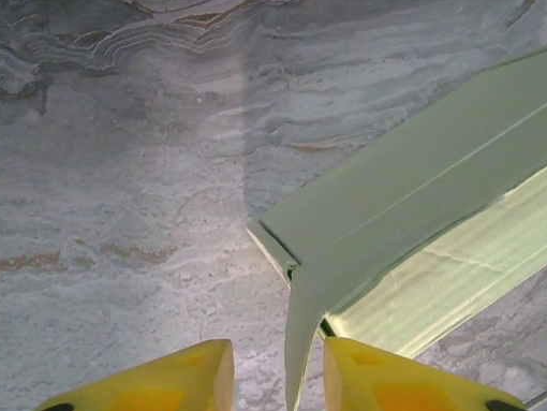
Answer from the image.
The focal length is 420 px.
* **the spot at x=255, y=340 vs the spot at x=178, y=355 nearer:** The spot at x=178, y=355
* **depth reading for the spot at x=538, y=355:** 0.23 metres
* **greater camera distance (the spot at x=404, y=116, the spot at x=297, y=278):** The spot at x=404, y=116
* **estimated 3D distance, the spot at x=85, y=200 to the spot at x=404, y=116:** 0.16 metres
